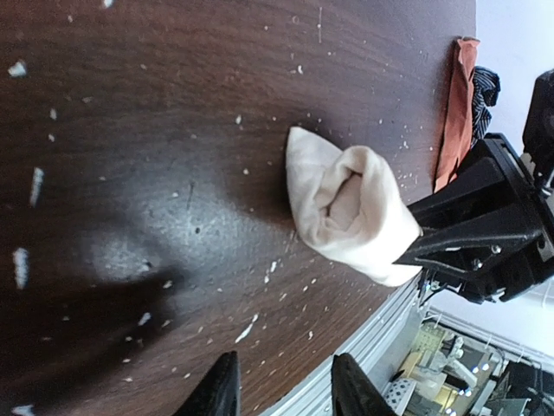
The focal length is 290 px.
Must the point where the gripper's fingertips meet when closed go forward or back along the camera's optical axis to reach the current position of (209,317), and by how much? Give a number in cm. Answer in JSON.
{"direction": "forward", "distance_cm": 2.3}

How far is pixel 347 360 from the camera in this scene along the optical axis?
0.09 metres

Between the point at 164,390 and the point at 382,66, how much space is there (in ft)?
0.73

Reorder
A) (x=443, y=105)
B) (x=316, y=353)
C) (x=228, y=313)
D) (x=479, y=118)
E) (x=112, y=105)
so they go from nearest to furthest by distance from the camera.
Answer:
1. (x=112, y=105)
2. (x=228, y=313)
3. (x=316, y=353)
4. (x=443, y=105)
5. (x=479, y=118)

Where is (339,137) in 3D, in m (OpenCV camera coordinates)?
(0.029, -0.043, 0.152)

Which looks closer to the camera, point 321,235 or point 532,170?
point 321,235

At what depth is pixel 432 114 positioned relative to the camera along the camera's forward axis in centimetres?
28.6

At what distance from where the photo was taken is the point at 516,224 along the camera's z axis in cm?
12.2

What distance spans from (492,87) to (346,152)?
54.4 centimetres

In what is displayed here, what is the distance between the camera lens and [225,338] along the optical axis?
0.13m

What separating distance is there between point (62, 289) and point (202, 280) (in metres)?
0.05

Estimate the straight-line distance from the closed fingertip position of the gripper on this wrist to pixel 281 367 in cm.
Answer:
9.8

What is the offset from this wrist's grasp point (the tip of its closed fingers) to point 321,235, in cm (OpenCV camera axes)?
(1.3, -4.5, 2.0)

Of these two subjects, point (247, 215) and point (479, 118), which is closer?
point (247, 215)

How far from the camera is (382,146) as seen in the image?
197 mm

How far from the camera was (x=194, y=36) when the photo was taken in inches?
3.07

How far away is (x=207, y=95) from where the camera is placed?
0.290 feet

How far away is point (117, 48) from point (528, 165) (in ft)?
0.70

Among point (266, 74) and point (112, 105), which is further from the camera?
point (266, 74)

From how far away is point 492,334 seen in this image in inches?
25.18

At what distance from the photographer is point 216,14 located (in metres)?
0.08

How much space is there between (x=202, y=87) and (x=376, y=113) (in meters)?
0.13

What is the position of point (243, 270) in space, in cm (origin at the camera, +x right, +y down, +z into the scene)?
(-1.8, 2.3, 12.4)

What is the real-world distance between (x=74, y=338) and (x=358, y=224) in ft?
0.36

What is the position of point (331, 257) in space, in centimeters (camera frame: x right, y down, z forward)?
(1.9, 1.7, 11.9)

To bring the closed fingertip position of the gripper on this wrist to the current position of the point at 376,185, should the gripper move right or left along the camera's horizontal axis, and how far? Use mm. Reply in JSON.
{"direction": "right", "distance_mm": 33}

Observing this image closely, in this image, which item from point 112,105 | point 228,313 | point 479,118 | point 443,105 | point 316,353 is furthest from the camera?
point 479,118
